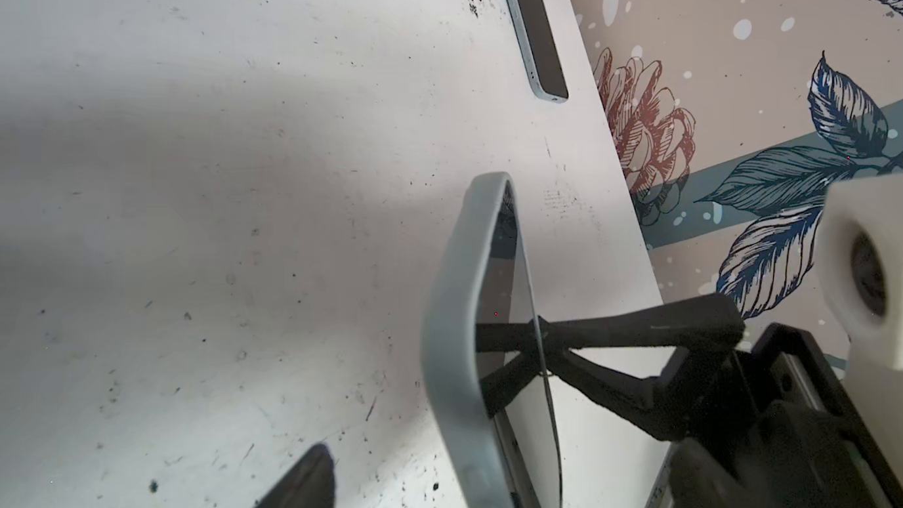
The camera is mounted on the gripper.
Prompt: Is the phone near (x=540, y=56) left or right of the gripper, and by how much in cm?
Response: 4.9 centimeters right

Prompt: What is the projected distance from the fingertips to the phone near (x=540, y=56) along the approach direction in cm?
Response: 43.7 centimeters

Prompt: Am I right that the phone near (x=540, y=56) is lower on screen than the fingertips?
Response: no

